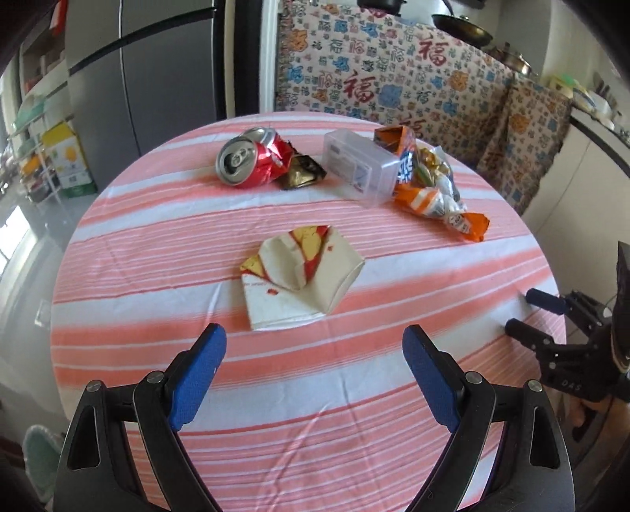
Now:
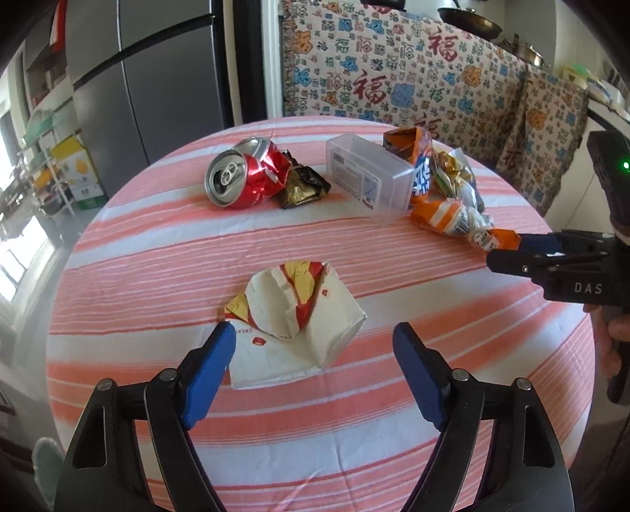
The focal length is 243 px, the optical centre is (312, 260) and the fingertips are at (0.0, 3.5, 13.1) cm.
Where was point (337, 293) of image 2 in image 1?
[341, 248]
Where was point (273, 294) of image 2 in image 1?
[283, 254]
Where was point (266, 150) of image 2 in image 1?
[272, 139]
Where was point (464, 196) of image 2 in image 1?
[442, 186]
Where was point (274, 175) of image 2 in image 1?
[279, 160]
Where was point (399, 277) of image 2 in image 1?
[386, 247]
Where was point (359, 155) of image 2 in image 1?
[353, 147]
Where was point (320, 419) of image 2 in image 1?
[326, 357]
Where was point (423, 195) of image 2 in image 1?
[405, 184]
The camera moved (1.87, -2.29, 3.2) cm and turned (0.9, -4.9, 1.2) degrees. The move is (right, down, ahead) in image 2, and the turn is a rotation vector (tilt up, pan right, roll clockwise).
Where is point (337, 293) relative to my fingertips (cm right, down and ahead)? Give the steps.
In image 1: (341, 248)
Lens distortion: small
Without the rotation = (341, 248) rotated by (-0.9, 4.9, -1.2) degrees = (362, 251)
Shift in y = 251 - 293 = -42 px
Pixels from centre = 251 - 260 = -9 px
Depth = (focal length * move down - pixels from centre * move ahead) / shift = (243 * (-2.29) - (-9) * 3.2) / (-42) = (-556.47 - (-28.8)) / (-42) = -527.67 / (-42) = 12.6 cm
Right of the camera = (x - centre x) * depth / focal length = (337 - 312) * 12.6 / 243 = 1.3 cm
Down from the camera = (y - centre y) * depth / focal length = (293 - 260) * 12.6 / 243 = 1.7 cm
Offset = (right, down, depth) - fingertips = (1.3, 1.7, 12.6) - (0.0, 3.5, 13.1) = (1.3, -1.8, -0.5) cm
Between the fingers? no
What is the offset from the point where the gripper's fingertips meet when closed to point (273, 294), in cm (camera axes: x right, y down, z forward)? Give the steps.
In image 1: (283, 254)
Lens distortion: small
Without the rotation = (283, 254) rotated by (-0.9, 4.9, -1.2) degrees = (304, 258)
Shift in y = 258 - 294 = -36 px
Pixels from centre = 258 - 260 = -2 px
Depth = (focal length * move down - pixels from centre * move ahead) / shift = (243 * (-2.29) - (-2) * 3.2) / (-36) = (-556.47 - (-6.4)) / (-36) = -550.07 / (-36) = 15.3 cm
Right of the camera = (x - centre x) * depth / focal length = (273 - 312) * 15.3 / 243 = -2.5 cm
Down from the camera = (y - centre y) * depth / focal length = (294 - 260) * 15.3 / 243 = 2.1 cm
Offset = (right, down, depth) - fingertips = (-2.5, 2.1, 15.3) - (0.0, 3.5, 13.1) = (-2.5, -1.4, 2.2) cm
Between the fingers? no
